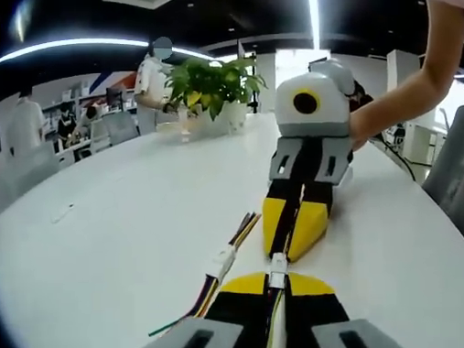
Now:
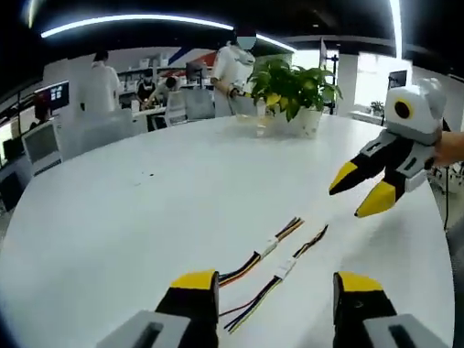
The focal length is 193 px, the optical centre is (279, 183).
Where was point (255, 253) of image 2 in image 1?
[209, 276]
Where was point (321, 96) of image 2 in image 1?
[244, 89]
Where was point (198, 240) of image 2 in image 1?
[130, 276]
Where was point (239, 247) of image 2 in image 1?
[185, 273]
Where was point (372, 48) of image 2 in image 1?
[290, 44]
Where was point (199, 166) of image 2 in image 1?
[124, 185]
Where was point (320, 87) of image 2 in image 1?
[243, 78]
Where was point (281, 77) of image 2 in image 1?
[200, 74]
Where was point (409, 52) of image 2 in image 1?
[328, 41]
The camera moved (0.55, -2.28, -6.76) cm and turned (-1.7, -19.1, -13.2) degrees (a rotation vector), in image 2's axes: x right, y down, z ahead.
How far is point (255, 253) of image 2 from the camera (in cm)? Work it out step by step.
Same point in image 1: (209, 276)
Lens distortion: too large to triangulate
Estimated depth ≈ 20.9 cm
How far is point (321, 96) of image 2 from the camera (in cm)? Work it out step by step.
Same point in image 1: (244, 89)
Lens distortion: too large to triangulate
Estimated depth ≈ 68.9 cm
